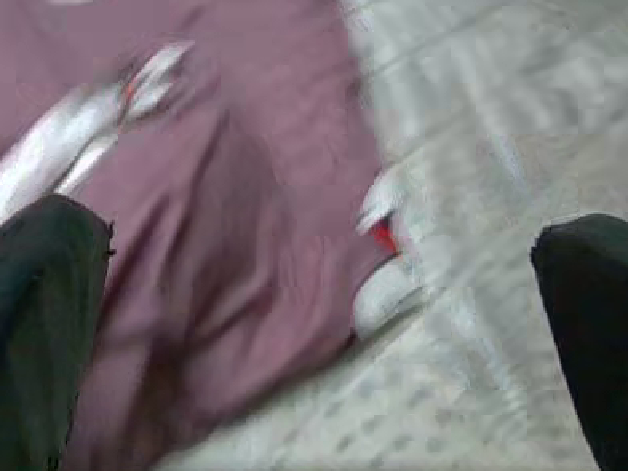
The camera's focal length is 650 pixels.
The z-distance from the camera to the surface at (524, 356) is 15 in.
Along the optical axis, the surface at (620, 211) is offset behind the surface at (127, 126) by 5 in.
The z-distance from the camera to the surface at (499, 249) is 18 in.
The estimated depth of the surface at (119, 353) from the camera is 10 in.
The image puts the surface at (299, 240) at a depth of 15 in.
